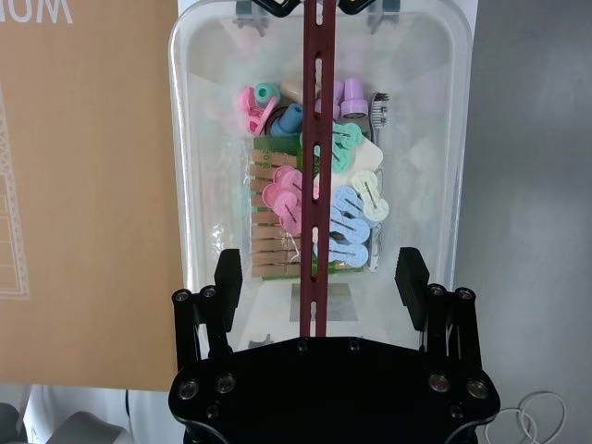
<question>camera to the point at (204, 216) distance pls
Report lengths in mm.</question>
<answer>268 mm or so.</answer>
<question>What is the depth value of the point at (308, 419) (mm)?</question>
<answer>Maybe 99 mm.</answer>
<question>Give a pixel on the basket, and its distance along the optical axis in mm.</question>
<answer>(182, 185), 252 mm</answer>
